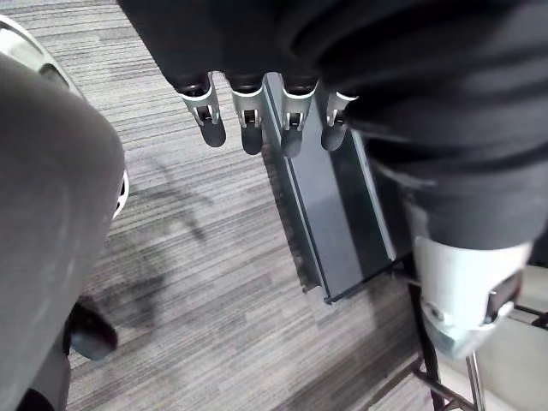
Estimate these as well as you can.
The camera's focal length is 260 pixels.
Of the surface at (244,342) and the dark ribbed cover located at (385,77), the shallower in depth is the dark ribbed cover located at (385,77).
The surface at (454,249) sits 7.6 centimetres from the camera.
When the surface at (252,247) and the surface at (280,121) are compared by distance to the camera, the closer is the surface at (280,121).
